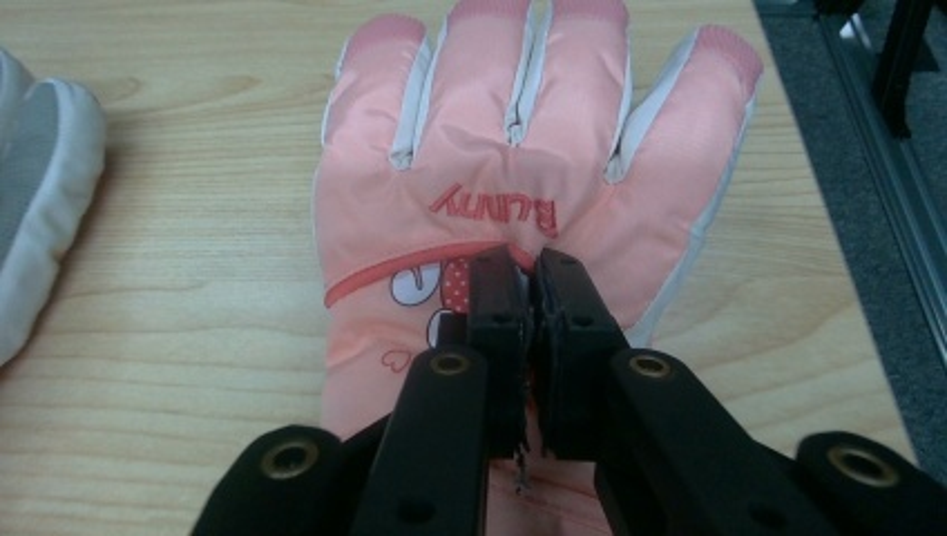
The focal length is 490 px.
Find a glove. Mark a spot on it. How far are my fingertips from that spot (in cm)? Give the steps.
Where the fingertips would meet: pixel (511, 295), depth ≈ 11.2 cm
Glove: pixel (492, 150), depth ≈ 14.2 cm
Ahead = object depth - fingertip depth = 14.2 - 11.2 = 3.0 cm
Right of the fingertips ≈ -0.3 cm
Down from the fingertips ≈ -4.1 cm
Straight-line distance = √(ahead² + right² + down²) = √(3.0² + (-0.3)² + (-4.1)²) = 5.1 cm
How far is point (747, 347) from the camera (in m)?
0.16
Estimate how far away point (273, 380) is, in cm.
15.6
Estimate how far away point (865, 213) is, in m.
0.88
